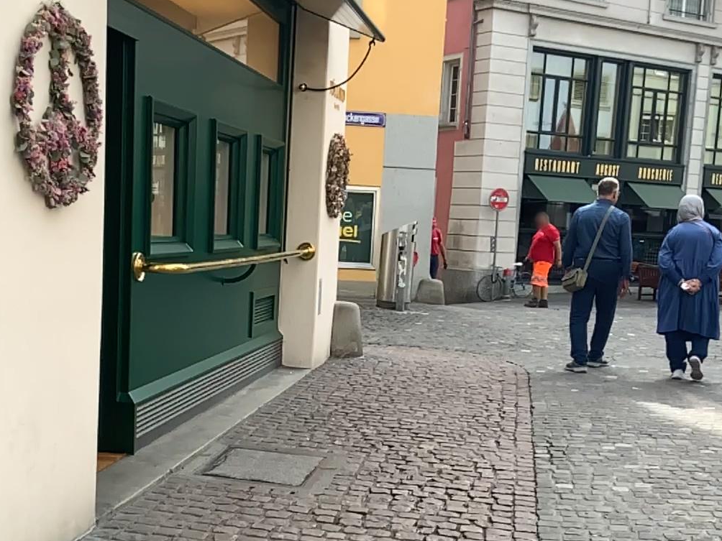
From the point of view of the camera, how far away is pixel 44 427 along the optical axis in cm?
387

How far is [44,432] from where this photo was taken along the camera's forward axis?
12.7 feet

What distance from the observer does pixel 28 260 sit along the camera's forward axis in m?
3.72

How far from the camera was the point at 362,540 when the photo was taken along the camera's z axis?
180 inches

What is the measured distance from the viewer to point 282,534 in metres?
4.57

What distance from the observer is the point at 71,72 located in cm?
393
